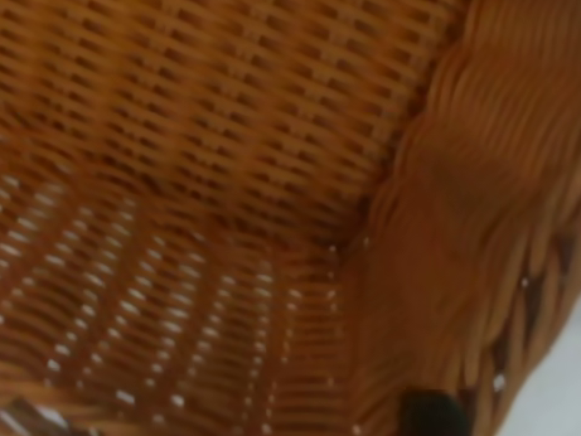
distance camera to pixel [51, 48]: 22.7 cm
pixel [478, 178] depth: 17.4 cm
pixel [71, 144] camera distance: 23.2 cm
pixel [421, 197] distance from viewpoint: 19.9 cm
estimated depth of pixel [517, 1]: 18.9 cm
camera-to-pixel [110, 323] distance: 19.5 cm
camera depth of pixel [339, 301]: 21.6 cm
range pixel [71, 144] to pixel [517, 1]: 13.1 cm
